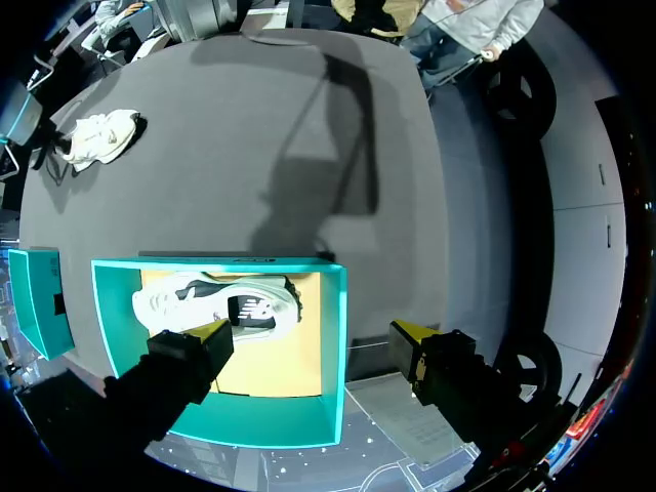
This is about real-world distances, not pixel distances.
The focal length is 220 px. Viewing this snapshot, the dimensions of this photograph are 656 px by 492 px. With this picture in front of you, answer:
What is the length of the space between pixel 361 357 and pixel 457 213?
1.35 m

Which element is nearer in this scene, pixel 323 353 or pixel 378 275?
pixel 323 353

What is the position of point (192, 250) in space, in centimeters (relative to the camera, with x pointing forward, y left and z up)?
(34.1, 23.0, -0.9)

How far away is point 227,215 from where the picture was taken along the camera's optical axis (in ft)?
1.15

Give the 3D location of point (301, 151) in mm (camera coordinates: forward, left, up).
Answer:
(372, 34, 173)

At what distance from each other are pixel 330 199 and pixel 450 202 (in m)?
1.29

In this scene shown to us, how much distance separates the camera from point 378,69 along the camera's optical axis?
0.40 m

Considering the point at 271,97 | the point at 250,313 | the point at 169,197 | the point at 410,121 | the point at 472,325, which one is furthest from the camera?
the point at 472,325

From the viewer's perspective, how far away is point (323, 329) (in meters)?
0.34

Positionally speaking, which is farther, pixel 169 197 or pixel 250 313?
pixel 169 197

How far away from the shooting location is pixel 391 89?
15.88 inches

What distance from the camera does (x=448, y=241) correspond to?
0.42m

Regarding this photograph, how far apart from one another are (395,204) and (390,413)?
364 millimetres

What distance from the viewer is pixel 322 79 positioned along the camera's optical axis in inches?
14.87

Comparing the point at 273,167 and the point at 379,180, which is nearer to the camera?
the point at 273,167

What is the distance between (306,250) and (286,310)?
131 millimetres

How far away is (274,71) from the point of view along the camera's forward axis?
36.1 centimetres

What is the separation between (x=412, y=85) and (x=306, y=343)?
655mm

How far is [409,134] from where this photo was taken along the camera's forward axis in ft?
1.34

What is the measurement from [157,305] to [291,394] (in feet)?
0.98

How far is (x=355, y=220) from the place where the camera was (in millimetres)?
387

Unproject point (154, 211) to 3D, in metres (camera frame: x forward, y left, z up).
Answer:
(0.327, 0.322, 0.065)

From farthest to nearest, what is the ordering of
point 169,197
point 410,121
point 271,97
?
point 410,121 > point 271,97 > point 169,197
